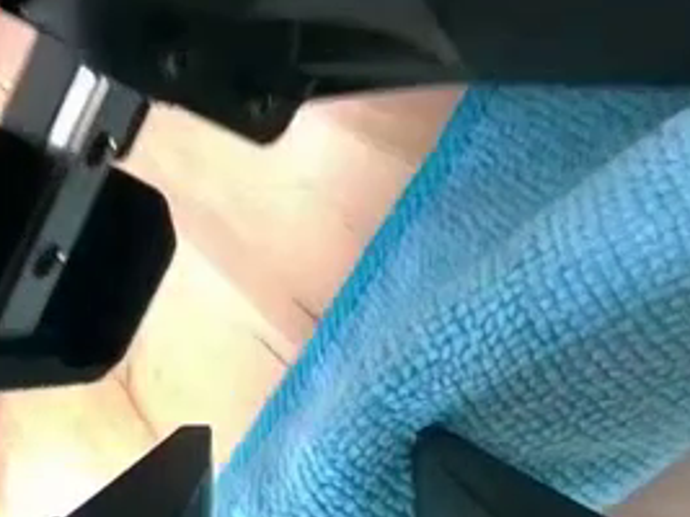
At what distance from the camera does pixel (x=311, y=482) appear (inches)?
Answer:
4.4 inches
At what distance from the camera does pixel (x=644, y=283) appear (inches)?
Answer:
3.9 inches
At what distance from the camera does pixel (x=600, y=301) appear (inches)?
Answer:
3.9 inches
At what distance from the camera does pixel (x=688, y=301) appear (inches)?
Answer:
3.8 inches
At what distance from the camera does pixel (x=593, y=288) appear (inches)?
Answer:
3.9 inches
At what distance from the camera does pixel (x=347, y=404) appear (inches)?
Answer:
4.4 inches
